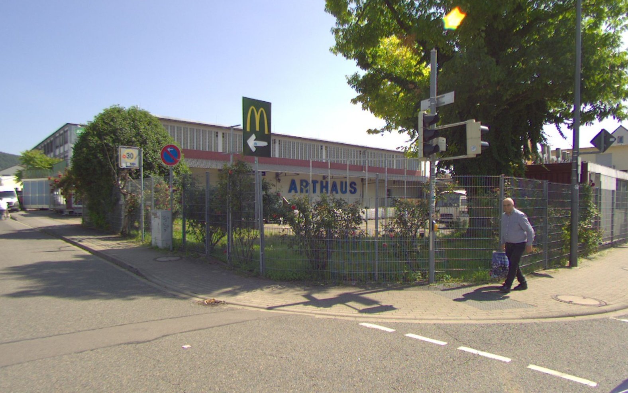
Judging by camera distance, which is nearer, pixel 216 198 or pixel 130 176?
pixel 216 198

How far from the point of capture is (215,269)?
8626mm

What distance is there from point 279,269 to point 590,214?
33.1 ft

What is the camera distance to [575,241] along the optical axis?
10257 mm

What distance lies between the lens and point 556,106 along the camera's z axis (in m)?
15.4

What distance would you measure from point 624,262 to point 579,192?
2.05 meters

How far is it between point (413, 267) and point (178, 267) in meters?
5.13

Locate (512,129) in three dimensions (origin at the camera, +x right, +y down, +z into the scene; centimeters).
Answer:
(650, -211, 1342)

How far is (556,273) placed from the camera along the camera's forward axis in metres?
8.88

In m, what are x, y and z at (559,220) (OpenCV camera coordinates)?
(6.30, 0.60, 10.52)

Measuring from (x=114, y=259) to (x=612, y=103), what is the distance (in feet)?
50.5

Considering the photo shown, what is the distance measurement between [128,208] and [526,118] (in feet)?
46.5

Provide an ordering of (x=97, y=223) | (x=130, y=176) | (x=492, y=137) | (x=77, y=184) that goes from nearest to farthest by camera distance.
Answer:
(x=492, y=137) < (x=130, y=176) < (x=97, y=223) < (x=77, y=184)

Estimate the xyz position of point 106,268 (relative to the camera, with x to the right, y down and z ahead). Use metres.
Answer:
(-4.78, 1.59, 8.83)

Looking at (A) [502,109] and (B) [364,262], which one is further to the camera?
(A) [502,109]

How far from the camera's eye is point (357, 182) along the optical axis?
47702 millimetres

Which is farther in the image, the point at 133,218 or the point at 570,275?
the point at 133,218

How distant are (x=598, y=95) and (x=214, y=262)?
37.7 ft

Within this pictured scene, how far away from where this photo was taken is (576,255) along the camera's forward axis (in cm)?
1022

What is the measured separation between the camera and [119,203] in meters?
15.7

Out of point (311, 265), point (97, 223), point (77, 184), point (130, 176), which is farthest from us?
point (77, 184)

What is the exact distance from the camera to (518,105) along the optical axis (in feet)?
43.5

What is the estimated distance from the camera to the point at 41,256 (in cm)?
1040
